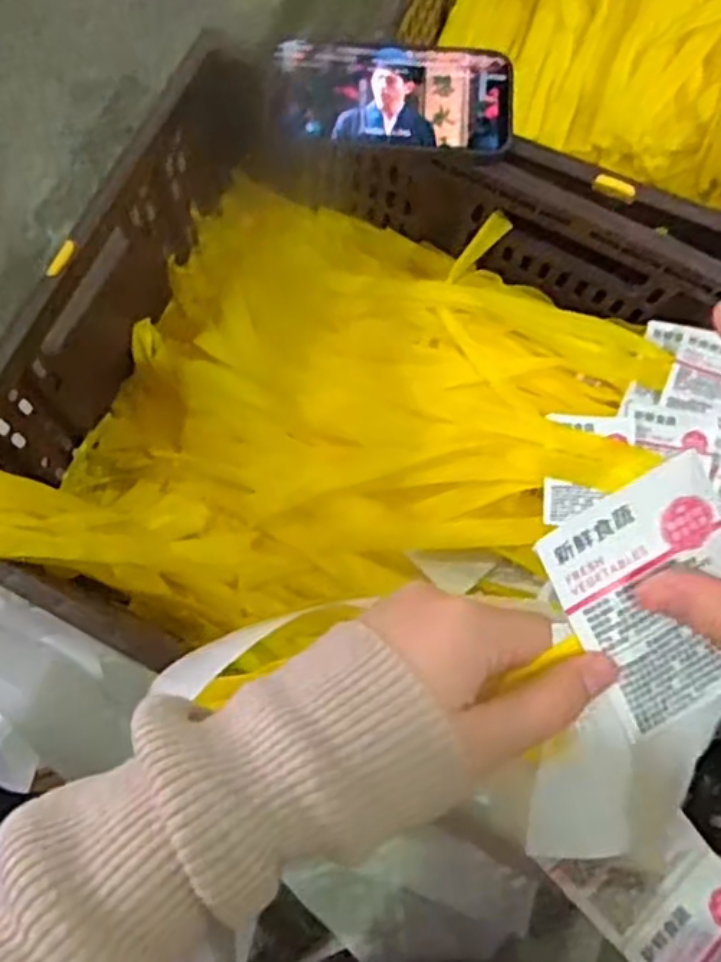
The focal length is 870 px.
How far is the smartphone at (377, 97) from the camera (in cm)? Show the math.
Edge pixels: (272, 90), (512, 103)
Real span parallel to the image plane: about 15.9 cm
Span in pixels = sqrt((512 - 272)^2 + (103 - 90)^2) = 240 px
Distance from the camera = focal length * real span / span in pixels = 870 * 15.9 / 240 = 57.6 cm
